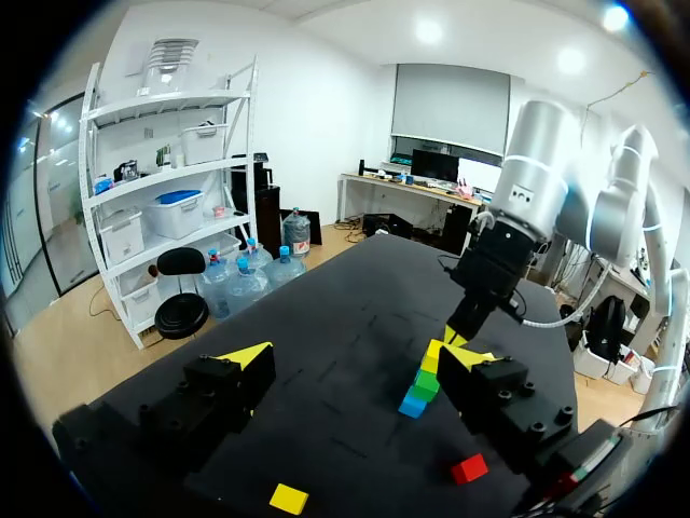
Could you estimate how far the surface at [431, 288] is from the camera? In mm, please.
It's about 535 millimeters away.
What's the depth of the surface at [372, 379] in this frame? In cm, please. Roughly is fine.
Around 30 centimeters.
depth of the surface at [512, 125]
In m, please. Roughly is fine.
Estimated at 1.85 meters.
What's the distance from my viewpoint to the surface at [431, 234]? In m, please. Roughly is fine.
The surface at [431, 234] sits about 3.00 meters away.
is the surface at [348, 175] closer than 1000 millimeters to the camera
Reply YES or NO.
NO
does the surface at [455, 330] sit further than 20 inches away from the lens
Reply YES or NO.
NO
